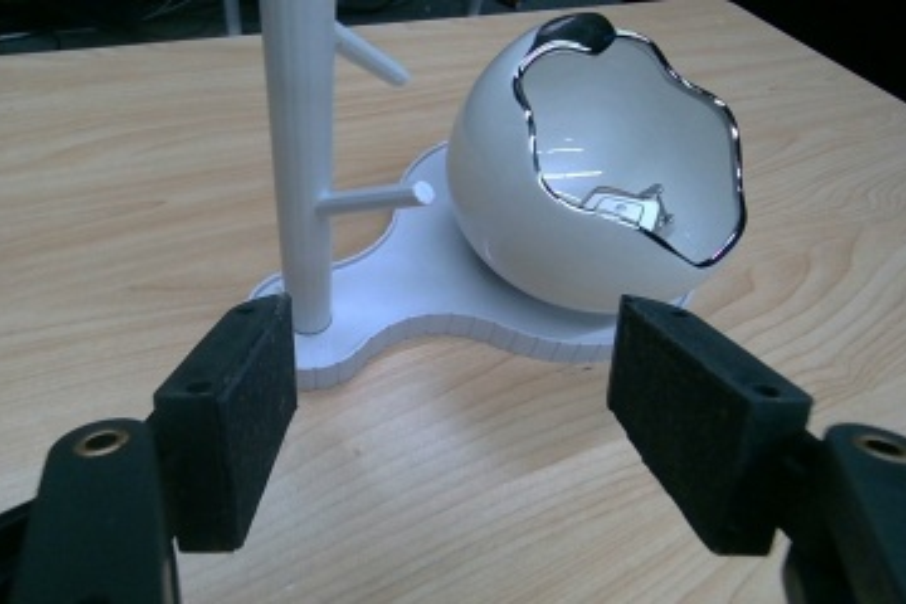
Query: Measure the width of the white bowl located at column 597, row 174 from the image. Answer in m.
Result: 0.120 metres
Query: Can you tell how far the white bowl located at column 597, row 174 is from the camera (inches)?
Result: 11.0 inches.
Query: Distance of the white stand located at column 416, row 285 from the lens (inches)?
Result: Its depth is about 10.3 inches.
